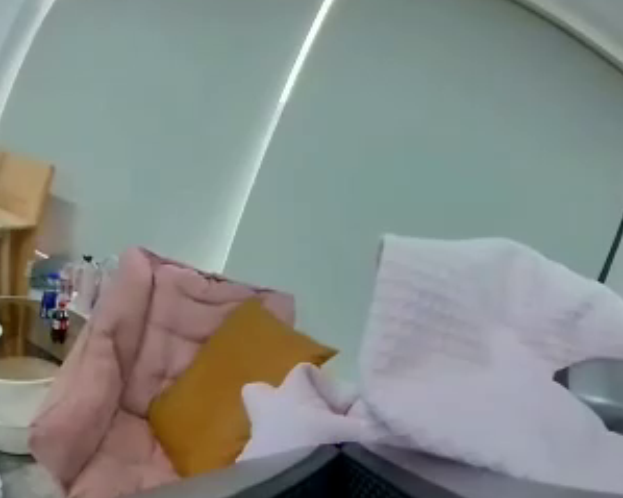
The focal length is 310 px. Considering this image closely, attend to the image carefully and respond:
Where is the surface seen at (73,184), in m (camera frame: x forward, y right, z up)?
(1.482, -1.259, 0.378)

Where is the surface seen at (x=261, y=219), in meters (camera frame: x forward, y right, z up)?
(1.377, -0.218, 0.129)

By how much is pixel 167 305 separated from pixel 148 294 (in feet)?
0.241

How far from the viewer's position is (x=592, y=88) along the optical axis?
1.217 metres

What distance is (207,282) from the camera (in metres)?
1.106

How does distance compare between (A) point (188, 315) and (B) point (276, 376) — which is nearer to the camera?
(B) point (276, 376)

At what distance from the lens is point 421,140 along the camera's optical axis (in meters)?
1.315

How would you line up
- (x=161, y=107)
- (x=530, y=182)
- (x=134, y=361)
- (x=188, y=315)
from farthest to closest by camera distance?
(x=161, y=107) > (x=530, y=182) > (x=188, y=315) > (x=134, y=361)

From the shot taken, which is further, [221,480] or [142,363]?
[142,363]

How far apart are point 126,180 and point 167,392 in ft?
3.591

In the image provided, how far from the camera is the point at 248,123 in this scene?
1.406 meters

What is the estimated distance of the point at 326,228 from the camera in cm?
135.9

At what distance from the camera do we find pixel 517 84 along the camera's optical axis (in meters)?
1.262

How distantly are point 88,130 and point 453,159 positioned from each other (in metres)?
1.804

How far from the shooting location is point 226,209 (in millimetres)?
1438

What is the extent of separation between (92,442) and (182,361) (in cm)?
42.8

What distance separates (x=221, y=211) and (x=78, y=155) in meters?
0.893

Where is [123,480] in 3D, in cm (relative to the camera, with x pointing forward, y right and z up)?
(57.1, -46.4, -53.5)

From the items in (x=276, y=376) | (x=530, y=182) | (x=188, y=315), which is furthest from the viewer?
(x=530, y=182)

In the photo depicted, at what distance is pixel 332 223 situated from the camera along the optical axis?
135.6 centimetres

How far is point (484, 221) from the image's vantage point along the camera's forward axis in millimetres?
1300

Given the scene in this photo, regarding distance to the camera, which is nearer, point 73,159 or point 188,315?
point 188,315

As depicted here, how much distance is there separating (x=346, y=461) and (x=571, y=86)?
1.939 meters
